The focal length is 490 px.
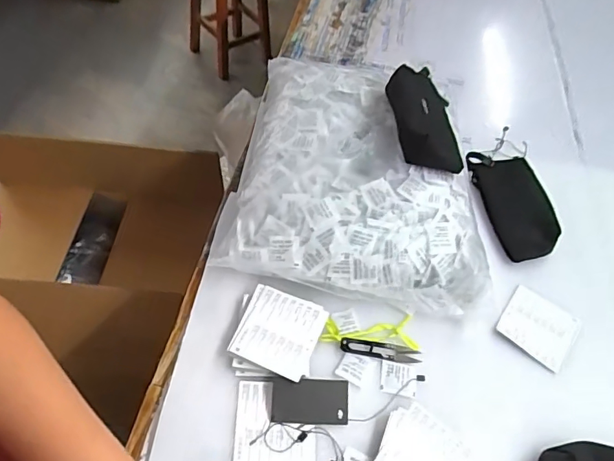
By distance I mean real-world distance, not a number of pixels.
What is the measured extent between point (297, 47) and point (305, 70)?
1.113ft

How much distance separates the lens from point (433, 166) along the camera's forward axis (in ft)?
2.40

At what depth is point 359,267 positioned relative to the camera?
661mm

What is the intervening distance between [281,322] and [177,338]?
13.5 centimetres

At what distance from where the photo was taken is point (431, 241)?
665 millimetres

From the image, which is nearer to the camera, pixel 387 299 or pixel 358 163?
pixel 387 299

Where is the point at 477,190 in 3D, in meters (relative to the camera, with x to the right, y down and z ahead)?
(0.301, -0.072, 0.880)

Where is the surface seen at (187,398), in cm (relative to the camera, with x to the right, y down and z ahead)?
(-14.1, 19.8, 58.0)

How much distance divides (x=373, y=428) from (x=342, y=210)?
0.28 meters

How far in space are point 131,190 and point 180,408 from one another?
83.7 cm

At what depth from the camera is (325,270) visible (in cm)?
66.7

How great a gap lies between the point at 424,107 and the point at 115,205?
2.943 ft

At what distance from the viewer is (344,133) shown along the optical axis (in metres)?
0.78

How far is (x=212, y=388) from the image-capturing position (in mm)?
592

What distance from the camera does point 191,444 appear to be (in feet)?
1.80

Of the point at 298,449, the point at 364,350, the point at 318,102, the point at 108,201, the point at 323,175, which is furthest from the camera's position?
the point at 108,201

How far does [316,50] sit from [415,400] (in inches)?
32.55

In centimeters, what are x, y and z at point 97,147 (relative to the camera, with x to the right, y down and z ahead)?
(-50.5, -19.9, 118.4)

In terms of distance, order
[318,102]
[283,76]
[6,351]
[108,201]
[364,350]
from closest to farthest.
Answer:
[6,351]
[364,350]
[318,102]
[283,76]
[108,201]

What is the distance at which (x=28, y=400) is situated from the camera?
0.991ft

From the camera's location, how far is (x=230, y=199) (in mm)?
781

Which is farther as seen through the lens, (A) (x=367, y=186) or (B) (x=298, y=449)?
(A) (x=367, y=186)

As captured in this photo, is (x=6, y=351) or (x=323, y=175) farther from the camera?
(x=323, y=175)
